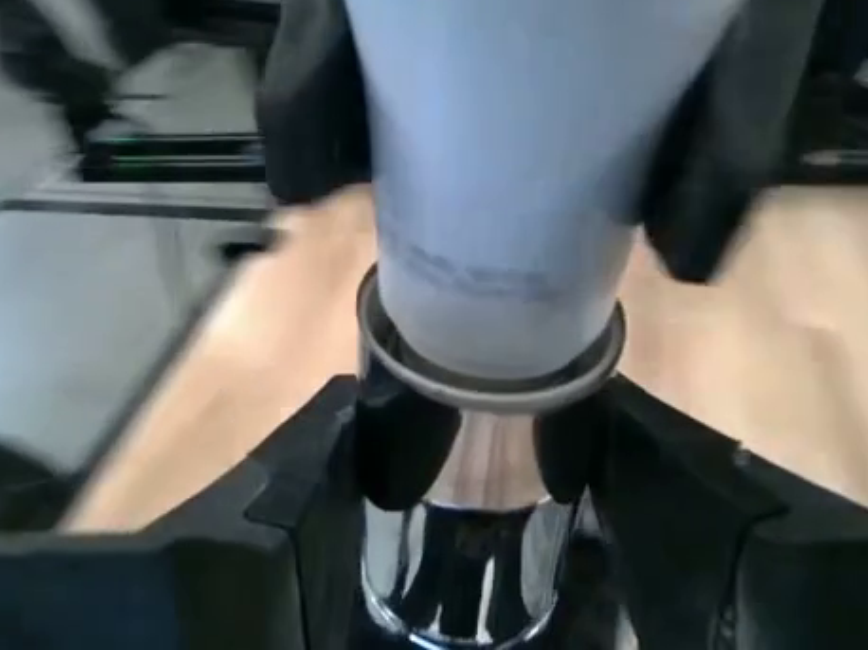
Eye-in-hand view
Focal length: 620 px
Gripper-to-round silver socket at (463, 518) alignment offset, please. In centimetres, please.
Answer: Left: 0.3 centimetres, down: 0.5 centimetres
